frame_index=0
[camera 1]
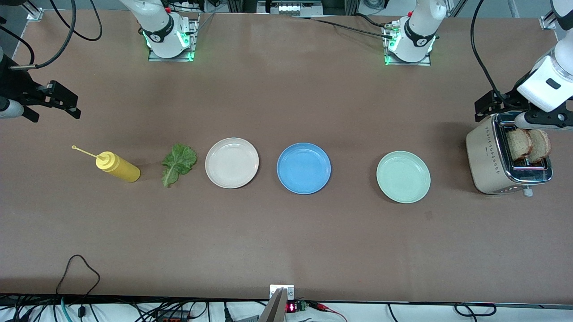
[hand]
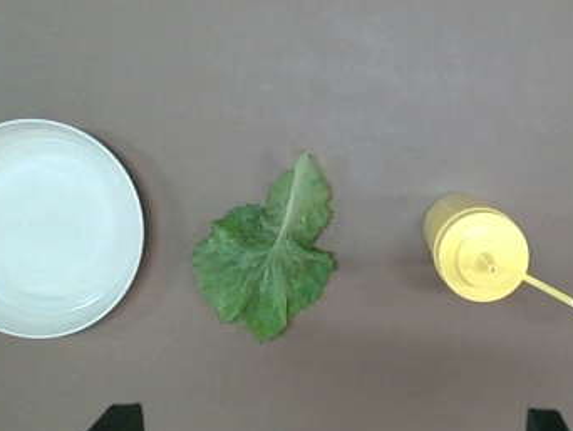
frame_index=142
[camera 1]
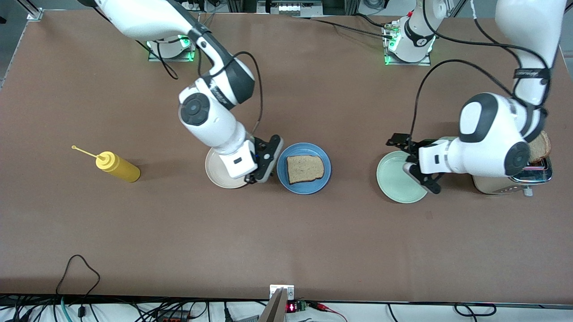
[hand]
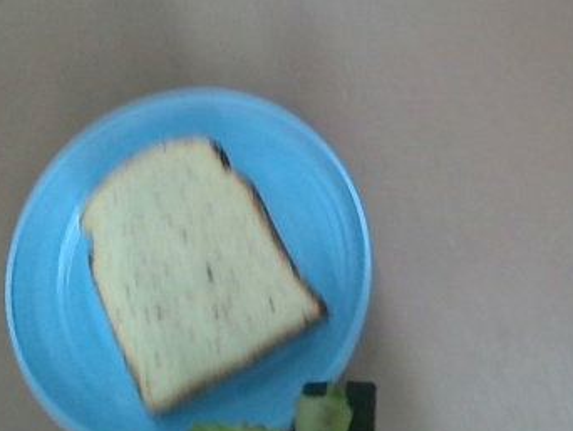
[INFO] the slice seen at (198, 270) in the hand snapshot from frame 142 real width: 0.100 meters.
